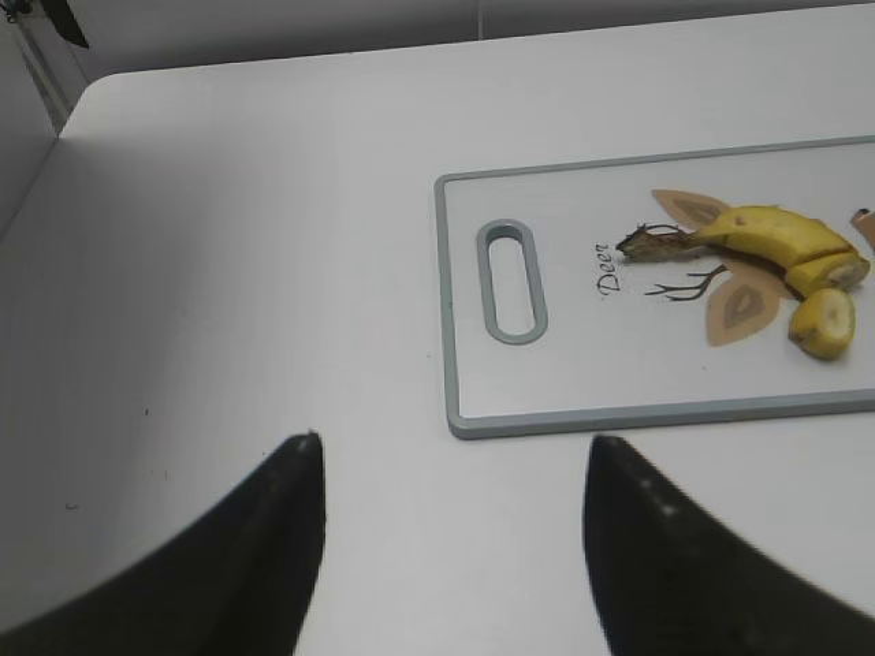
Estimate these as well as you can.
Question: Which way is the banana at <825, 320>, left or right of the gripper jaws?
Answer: right

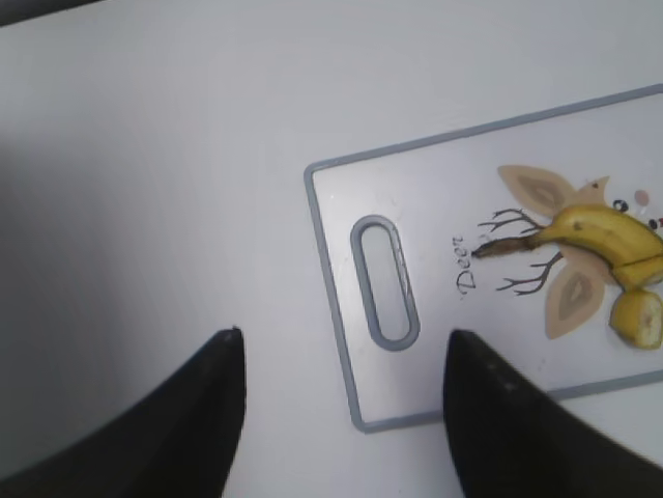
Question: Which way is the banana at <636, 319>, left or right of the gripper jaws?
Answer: right

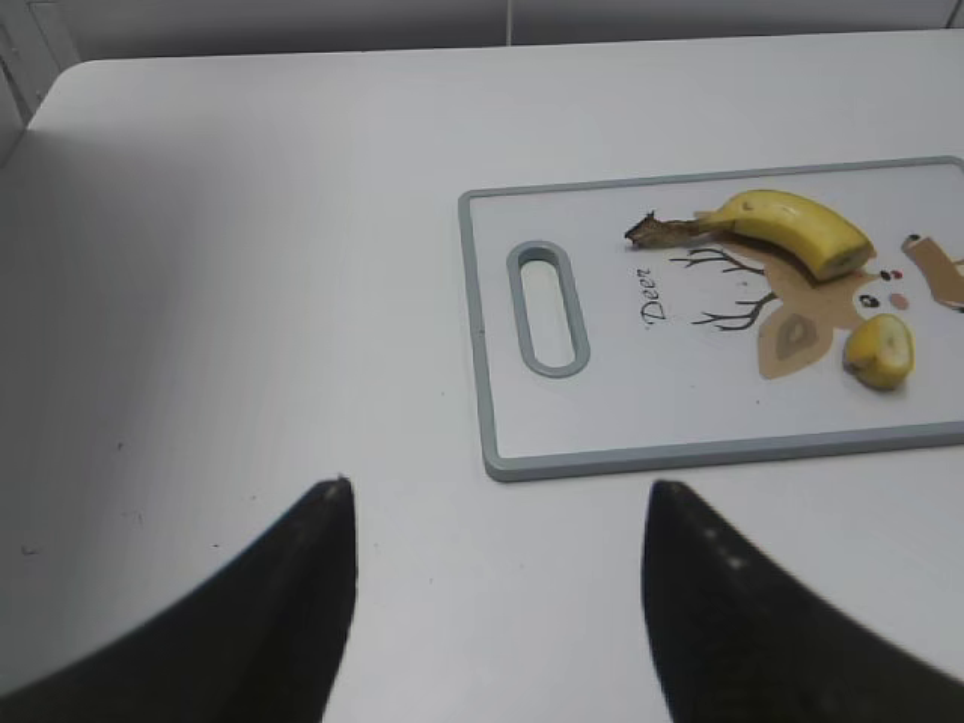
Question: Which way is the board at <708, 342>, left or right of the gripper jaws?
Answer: right

